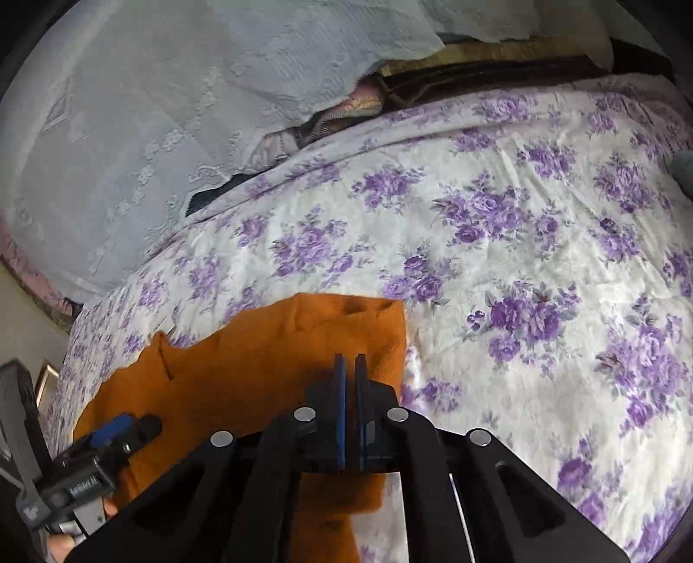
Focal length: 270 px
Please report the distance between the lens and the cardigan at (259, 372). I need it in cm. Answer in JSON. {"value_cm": 16}
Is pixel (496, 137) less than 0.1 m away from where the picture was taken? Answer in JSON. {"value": false}
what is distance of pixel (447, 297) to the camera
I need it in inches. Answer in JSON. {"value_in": 6}
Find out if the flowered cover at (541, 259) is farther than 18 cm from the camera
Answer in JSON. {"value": false}
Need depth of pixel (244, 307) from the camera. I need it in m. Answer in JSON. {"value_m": 0.24}
